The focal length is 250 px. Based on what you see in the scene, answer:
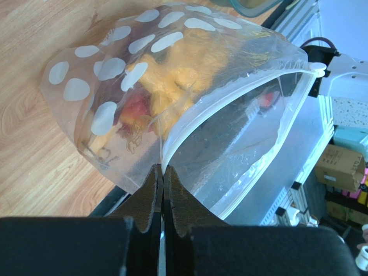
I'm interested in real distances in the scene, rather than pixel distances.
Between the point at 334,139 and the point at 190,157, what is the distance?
11.910 ft

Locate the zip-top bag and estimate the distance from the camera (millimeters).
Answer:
(146,91), 183 millimeters

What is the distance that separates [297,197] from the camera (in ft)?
2.95

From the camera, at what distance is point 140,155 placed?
6.14 inches

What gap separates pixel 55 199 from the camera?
33.5cm

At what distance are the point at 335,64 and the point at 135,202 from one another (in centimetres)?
48.3

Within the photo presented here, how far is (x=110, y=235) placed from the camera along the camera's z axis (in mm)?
31

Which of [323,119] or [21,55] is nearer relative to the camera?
[21,55]

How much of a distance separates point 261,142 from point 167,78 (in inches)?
3.70

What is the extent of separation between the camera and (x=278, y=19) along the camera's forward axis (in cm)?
61.1

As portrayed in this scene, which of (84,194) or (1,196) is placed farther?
(84,194)

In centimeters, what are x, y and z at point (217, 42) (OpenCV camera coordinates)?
(2.6, -7.6, 20.4)

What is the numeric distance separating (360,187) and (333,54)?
398.5cm

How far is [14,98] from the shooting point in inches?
10.84

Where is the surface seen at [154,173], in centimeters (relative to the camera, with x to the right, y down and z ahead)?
(-1.5, 1.8, 12.7)

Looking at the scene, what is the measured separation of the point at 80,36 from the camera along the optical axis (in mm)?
310

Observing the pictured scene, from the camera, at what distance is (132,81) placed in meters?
0.19

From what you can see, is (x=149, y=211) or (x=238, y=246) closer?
(x=238, y=246)
